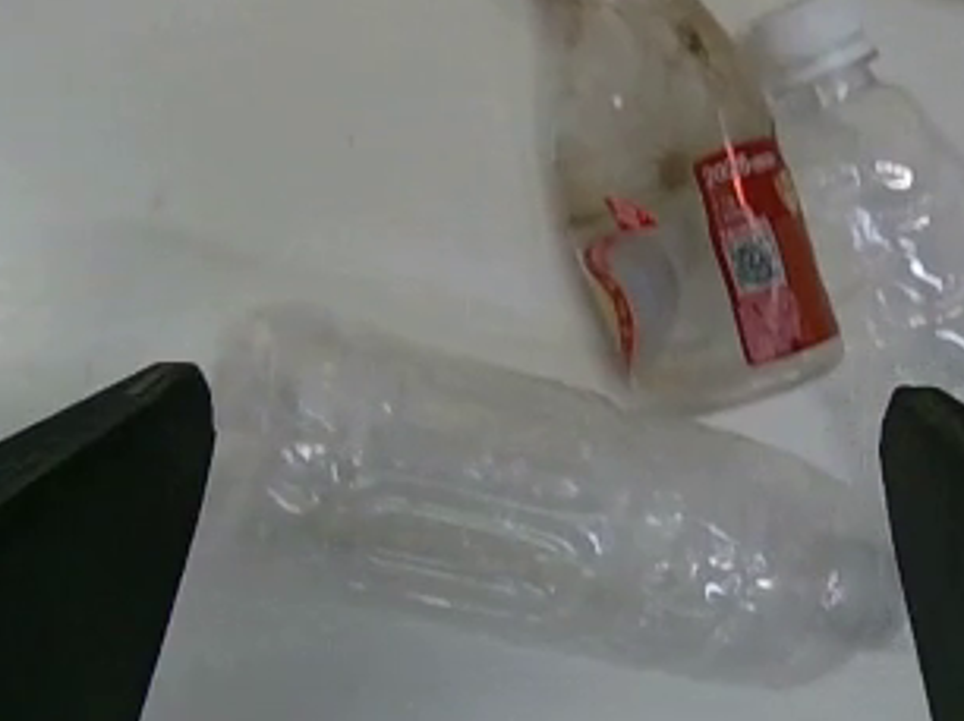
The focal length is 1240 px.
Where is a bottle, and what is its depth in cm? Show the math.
Location: (685, 225)
Edge pixels: (556, 166), (760, 98)
Apparent size = sqrt((760 - 556)^2 + (166 - 98)^2) = 215 px
Actual size: about 6.0 cm
Distance from the camera = focal length * actual size / apparent size = 1240 * 6.0 / 215 = 34.6 cm
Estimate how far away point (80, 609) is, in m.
0.112
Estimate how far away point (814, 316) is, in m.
0.314
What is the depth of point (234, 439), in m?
0.297
